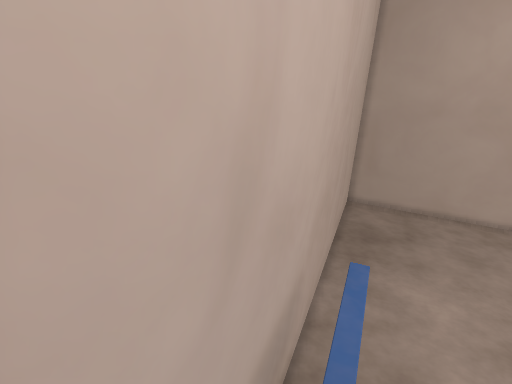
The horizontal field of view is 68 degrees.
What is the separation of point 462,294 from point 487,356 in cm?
30.0

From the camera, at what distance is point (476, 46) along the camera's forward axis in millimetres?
1669

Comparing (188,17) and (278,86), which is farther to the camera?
(278,86)

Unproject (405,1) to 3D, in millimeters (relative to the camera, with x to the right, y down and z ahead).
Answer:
(677, -863, 1705)

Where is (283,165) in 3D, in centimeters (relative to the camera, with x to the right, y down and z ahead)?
(3.6, -3.5, 49.3)

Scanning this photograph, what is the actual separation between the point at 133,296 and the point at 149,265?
0.063 feet

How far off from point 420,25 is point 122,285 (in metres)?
1.904

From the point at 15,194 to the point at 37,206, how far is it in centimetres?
1.1

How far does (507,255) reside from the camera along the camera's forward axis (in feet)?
5.243

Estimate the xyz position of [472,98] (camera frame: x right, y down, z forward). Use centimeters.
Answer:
(99.7, -43.1, 173.4)

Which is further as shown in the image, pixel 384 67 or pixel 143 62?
pixel 384 67

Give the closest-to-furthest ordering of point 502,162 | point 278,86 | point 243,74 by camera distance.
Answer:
1. point 243,74
2. point 278,86
3. point 502,162

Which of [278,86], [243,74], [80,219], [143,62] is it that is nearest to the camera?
[80,219]

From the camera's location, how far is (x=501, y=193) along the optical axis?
1.814m

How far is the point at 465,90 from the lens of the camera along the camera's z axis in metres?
1.733

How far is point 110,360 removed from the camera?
199mm

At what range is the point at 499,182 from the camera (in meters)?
1.803

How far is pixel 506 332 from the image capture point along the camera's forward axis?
3.686ft

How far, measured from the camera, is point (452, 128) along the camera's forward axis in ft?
5.901

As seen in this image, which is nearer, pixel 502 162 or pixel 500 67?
pixel 500 67

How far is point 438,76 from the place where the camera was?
175.2 centimetres

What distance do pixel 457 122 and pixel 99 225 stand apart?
6.373 ft

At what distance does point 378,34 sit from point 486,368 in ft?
4.746
